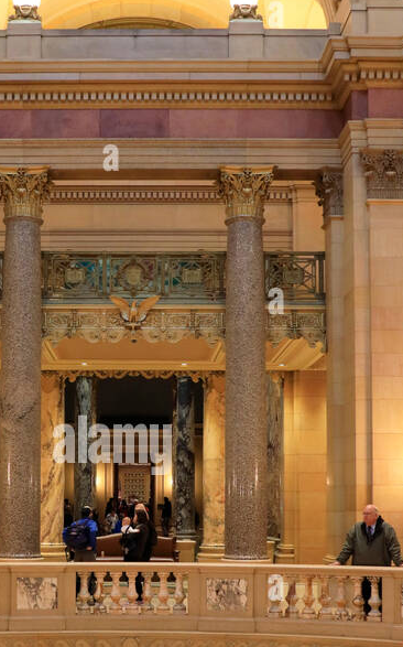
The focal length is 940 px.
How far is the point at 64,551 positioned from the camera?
891 inches

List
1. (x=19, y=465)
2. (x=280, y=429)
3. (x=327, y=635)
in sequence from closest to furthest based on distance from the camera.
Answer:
(x=327, y=635) → (x=19, y=465) → (x=280, y=429)

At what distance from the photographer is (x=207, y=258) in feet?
59.4

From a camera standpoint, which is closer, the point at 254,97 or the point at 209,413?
the point at 254,97

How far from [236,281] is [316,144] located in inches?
117

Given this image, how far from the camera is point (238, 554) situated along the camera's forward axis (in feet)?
52.4

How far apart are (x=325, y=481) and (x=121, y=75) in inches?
417

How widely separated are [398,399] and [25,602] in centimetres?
739

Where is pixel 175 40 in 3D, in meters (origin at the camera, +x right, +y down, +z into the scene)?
(-0.53, -5.06, 18.50)

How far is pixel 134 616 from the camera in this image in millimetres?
12604

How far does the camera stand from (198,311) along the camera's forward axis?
1783 centimetres

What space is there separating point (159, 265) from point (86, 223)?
494 centimetres

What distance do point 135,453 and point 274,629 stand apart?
2247 centimetres

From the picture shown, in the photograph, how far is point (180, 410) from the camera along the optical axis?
26513 mm

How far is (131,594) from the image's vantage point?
41.9ft

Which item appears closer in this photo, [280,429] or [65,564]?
[65,564]

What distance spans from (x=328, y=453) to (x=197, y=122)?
6426 millimetres

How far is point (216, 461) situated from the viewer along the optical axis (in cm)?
2394

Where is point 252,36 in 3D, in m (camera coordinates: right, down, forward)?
(0.87, -5.07, 18.51)

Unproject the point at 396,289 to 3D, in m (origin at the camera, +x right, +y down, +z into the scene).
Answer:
(3.30, -0.51, 16.82)

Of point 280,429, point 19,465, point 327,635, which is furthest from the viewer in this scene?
point 280,429

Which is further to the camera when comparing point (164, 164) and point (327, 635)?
point (164, 164)

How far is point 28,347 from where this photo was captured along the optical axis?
16754 millimetres
